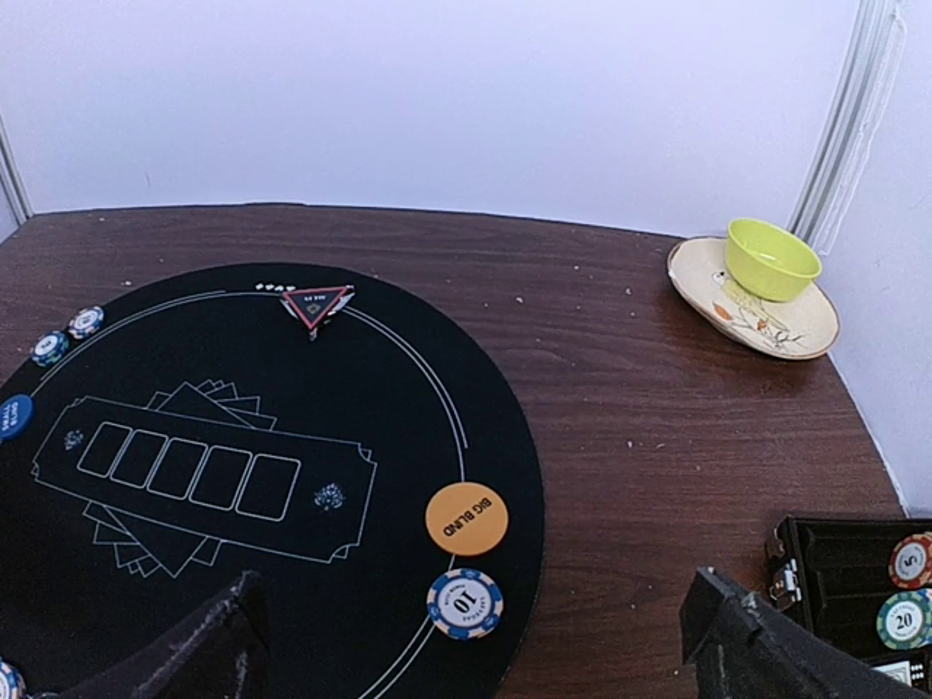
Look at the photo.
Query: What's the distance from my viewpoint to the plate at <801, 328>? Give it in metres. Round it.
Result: 0.42m
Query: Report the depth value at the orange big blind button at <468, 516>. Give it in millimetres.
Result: 281mm
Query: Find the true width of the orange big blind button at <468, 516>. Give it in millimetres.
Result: 48mm
